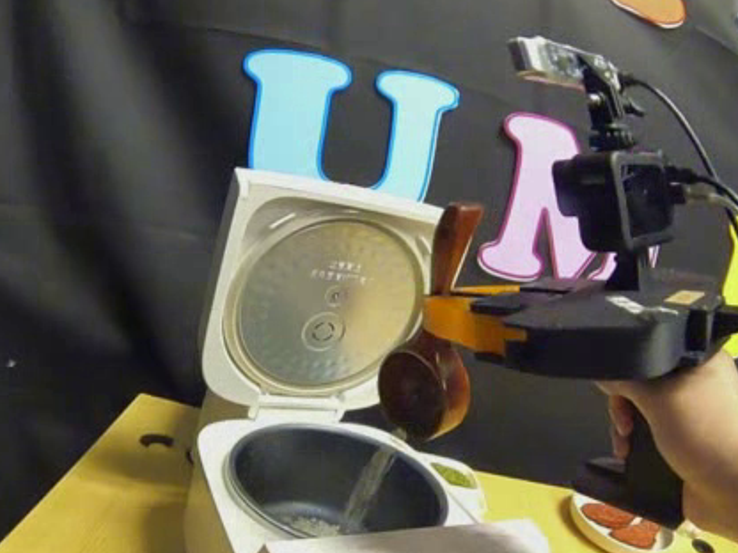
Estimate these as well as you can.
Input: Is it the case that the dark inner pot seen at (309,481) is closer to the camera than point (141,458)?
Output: Yep.
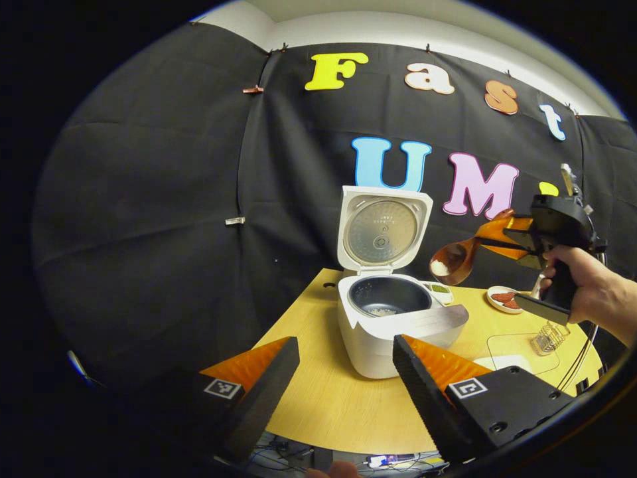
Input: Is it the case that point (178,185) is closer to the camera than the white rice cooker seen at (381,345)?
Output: Nope.
